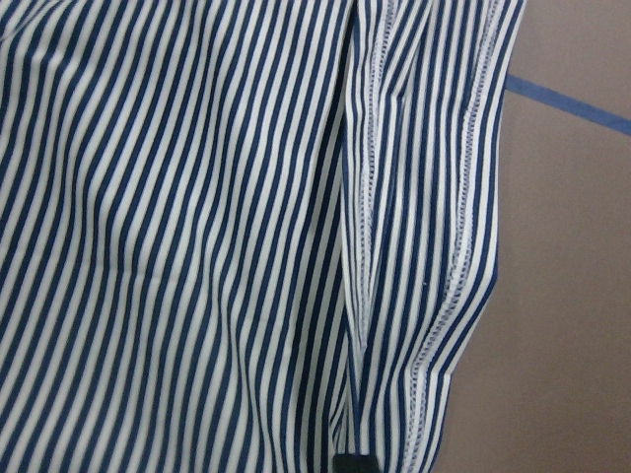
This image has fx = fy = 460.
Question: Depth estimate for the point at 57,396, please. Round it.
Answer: approx. 0.17 m

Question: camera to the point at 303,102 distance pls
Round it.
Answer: approx. 0.21 m

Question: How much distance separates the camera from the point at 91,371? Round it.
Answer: approx. 0.17 m

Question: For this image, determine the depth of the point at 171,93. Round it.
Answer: approx. 0.20 m

